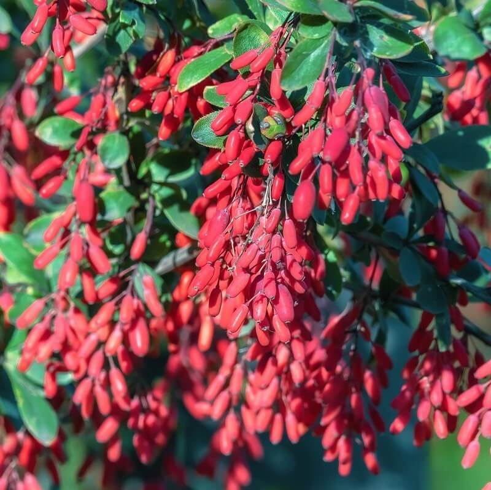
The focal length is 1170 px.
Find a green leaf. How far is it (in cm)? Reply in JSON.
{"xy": [33, 408], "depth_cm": 33.9}
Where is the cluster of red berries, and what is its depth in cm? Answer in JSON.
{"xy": [166, 84], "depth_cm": 29.7}
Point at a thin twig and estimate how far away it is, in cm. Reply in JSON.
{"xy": [177, 259], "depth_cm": 32.9}
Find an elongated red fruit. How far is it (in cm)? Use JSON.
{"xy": [85, 202], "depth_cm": 29.2}
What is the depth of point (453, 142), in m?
0.308
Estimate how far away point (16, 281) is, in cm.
35.6
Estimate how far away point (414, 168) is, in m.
0.301
